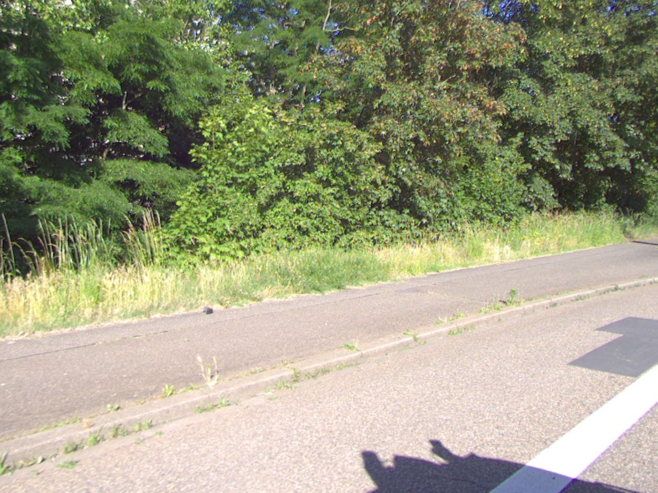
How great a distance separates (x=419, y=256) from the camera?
12.6 metres

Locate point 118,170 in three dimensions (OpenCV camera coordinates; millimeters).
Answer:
(-6883, -2363, 18371)

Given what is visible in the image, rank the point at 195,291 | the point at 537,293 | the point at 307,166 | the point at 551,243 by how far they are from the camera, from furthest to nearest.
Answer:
the point at 551,243 > the point at 307,166 > the point at 537,293 > the point at 195,291

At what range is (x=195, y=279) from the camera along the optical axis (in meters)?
8.64

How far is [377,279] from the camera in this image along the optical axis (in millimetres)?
11002

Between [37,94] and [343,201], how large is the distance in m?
9.19

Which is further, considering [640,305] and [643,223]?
[643,223]

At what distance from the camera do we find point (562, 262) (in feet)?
50.3

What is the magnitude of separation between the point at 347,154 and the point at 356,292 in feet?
13.0

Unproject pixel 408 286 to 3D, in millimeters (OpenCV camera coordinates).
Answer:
(1287, 632, 10323)

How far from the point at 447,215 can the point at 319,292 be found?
356 inches

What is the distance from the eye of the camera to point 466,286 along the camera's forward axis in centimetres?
1063

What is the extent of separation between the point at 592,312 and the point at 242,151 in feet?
24.0

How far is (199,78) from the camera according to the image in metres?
20.2

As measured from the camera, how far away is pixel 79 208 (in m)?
15.4

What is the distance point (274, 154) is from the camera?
41.5ft

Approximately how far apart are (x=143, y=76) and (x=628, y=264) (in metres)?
15.1

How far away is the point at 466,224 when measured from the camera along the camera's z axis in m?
17.8

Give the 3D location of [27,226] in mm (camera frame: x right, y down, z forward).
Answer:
(-7867, -455, 14373)

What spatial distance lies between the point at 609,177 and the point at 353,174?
19673mm

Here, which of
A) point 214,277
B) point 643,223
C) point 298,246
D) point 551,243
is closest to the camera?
point 214,277

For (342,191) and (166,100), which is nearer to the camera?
(342,191)
